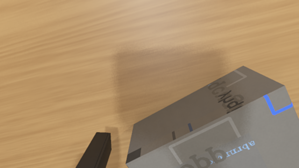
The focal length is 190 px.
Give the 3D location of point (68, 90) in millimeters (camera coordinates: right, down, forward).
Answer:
(-45, 4, 104)

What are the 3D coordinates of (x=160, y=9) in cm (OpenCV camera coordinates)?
(0.6, -3.6, 9.0)

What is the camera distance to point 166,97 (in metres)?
0.104

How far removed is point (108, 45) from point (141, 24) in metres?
0.020

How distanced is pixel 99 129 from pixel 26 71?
51 millimetres

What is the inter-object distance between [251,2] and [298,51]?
36mm

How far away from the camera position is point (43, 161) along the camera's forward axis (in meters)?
0.120

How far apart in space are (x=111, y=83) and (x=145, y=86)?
0.062 feet

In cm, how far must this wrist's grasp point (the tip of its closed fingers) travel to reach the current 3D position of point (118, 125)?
5.3

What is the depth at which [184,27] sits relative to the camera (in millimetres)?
92

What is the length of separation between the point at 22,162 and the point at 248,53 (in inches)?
5.93

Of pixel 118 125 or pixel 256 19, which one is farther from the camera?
pixel 118 125

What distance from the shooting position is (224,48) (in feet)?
0.311

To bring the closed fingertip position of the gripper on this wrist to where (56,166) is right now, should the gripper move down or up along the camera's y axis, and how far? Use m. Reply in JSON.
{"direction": "down", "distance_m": 0.023}

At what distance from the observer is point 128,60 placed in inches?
3.86

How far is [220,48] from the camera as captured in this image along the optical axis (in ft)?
0.311

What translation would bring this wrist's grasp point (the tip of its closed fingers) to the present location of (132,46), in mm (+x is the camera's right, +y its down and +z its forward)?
(-41, -50, 1)

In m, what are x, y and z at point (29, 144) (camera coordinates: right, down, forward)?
(-0.075, 0.038, 0.116)

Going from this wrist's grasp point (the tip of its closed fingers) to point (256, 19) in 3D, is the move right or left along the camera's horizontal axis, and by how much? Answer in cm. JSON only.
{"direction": "right", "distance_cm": 2.0}

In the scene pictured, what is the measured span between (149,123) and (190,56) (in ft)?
0.136

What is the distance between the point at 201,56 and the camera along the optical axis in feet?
0.316

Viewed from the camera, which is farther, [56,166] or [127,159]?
[56,166]

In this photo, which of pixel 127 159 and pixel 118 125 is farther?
pixel 118 125

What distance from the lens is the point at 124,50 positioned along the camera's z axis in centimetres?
9.6

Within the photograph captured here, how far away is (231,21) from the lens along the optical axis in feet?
0.297
